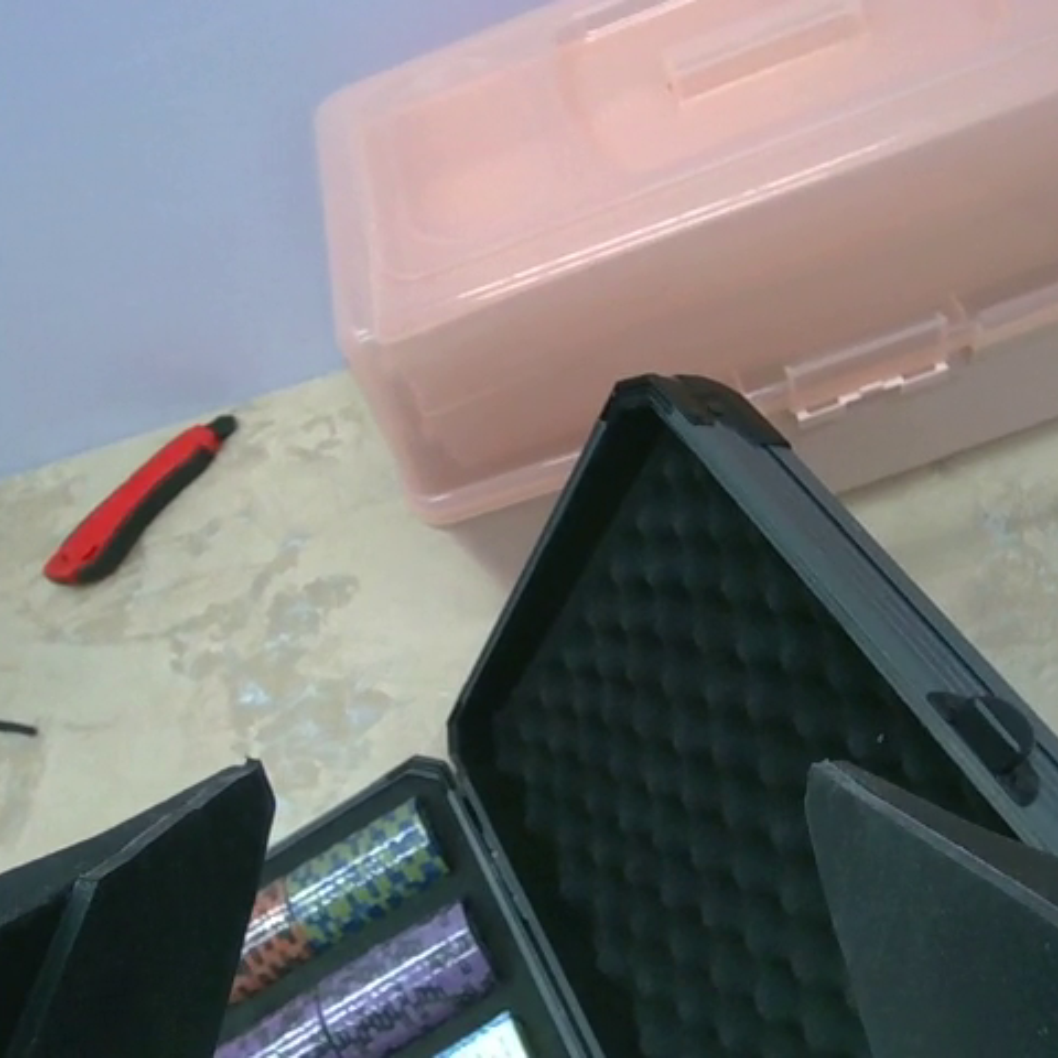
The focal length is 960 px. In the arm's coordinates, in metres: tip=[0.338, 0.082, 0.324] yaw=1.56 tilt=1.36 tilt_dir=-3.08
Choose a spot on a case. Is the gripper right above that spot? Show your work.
Case: pixel (929, 214)
Spot straight below the gripper: (742, 1013)
Offset right in the picture ≈ 0.117 m
Offset up in the picture ≈ 0.258 m
Picture right, in the arm's axes = (cos(yaw), sin(yaw)) = (cos(1.56), sin(1.56)) = (0.011, 1.000)
Picture up, in the arm's axes = (-sin(yaw), cos(yaw)) = (-1.000, 0.011)
Move = offset right · picture right + offset up · picture up = 0.117 · (0.011, 1.000) + 0.258 · (-1.000, 0.011) = (-0.257, 0.120) m
New position = tip + move = (0.338, 0.082) + (-0.257, 0.120) = (0.081, 0.202) m
Distance to move = √((-0.257)² + 0.120²) = 0.284 m
Lined up (within 0.02 m)? 0.284 ≥ 0.02, so no
